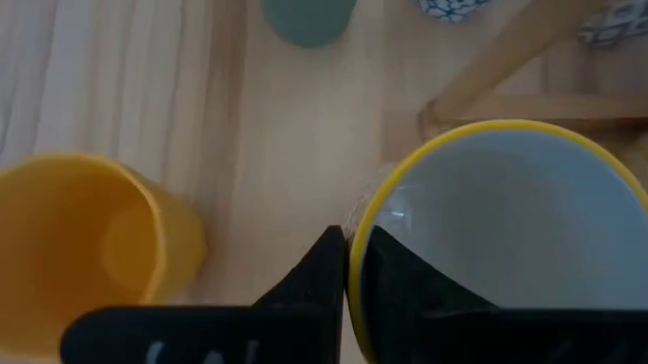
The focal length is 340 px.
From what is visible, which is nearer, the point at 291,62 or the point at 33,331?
the point at 33,331

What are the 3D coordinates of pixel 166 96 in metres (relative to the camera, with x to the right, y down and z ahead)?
(-0.120, -0.065, 0.255)

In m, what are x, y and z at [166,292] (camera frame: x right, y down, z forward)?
(-0.079, 0.055, 0.167)

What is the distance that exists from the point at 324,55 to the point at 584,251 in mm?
222

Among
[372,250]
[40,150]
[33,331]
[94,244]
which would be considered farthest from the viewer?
[40,150]

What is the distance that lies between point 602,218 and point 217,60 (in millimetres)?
257

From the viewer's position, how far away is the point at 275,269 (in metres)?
0.240

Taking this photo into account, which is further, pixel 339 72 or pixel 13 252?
pixel 339 72

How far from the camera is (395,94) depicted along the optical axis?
0.881 feet

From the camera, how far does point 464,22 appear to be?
28.3 centimetres

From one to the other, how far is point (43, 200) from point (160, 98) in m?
0.112

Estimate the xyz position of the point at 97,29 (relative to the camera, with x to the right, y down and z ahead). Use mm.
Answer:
(-175, -118, 260)

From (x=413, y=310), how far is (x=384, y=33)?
26.2 centimetres

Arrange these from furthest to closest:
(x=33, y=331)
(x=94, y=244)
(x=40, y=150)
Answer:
(x=40, y=150), (x=94, y=244), (x=33, y=331)

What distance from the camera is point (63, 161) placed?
152 millimetres

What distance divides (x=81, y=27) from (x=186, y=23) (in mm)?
79

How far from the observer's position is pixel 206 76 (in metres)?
0.260

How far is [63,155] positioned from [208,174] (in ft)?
0.340

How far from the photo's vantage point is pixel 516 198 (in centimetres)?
11.6

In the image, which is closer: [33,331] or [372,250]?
[372,250]

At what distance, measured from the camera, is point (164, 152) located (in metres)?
0.248

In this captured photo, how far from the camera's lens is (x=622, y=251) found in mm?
100

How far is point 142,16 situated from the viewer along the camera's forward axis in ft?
0.867
